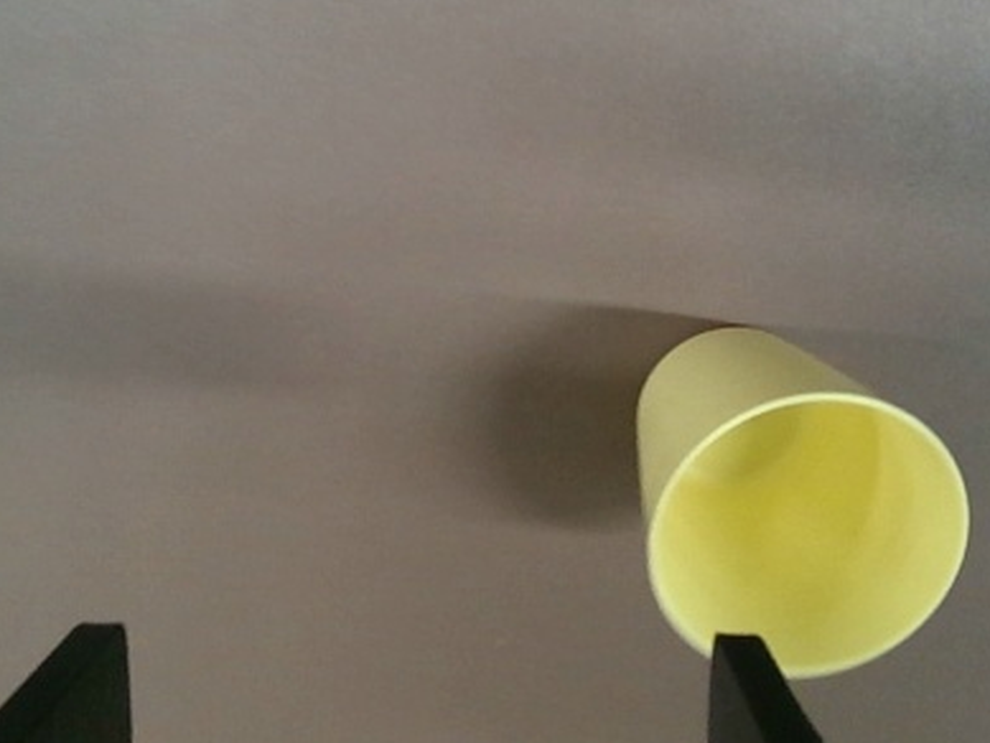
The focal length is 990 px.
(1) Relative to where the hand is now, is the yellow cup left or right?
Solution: Easy: right.
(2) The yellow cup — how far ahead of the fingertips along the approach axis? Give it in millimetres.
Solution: The yellow cup: 123 millimeters.
